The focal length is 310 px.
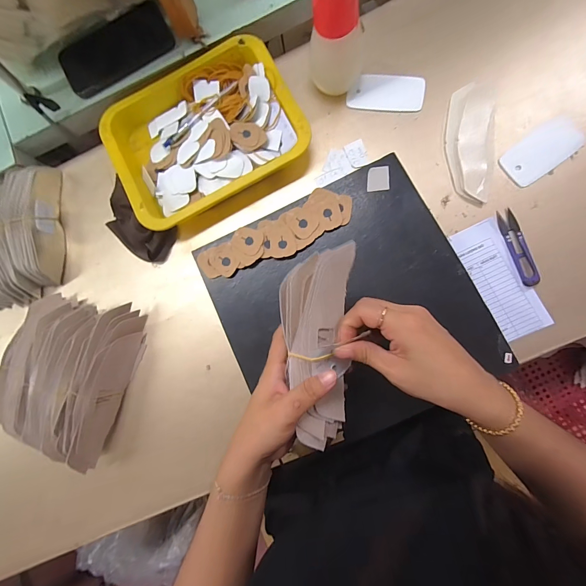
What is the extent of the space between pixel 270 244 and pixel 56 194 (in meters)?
0.34

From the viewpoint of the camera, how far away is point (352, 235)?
40.0 cm

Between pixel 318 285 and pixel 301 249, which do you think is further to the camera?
pixel 301 249

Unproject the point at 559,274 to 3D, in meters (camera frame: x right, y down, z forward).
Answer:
(0.334, -0.023, 0.391)

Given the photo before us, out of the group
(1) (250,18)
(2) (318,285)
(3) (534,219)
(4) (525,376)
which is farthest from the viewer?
(4) (525,376)

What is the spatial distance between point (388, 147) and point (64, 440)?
55.7cm

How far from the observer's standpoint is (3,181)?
435 mm

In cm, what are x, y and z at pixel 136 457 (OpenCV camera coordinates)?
(-21.5, 22.5, 42.7)

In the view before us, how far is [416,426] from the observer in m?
0.39

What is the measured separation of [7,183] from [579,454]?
0.71 metres

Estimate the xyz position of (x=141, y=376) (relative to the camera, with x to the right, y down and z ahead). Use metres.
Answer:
(-0.211, 0.116, 0.432)

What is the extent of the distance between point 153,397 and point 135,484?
0.12m

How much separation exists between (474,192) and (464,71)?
173mm

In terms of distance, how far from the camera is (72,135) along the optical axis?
47.4 centimetres

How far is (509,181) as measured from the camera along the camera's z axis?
15.90 inches

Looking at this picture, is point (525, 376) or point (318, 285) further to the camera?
point (525, 376)

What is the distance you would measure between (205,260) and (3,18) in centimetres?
37.7

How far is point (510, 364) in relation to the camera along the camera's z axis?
1.190 ft

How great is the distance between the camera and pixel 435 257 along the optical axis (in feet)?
1.26

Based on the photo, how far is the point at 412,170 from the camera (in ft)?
1.38

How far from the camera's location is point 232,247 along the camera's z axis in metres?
0.41

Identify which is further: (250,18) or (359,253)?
(250,18)

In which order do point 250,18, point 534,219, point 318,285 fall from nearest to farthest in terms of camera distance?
point 318,285 < point 534,219 < point 250,18
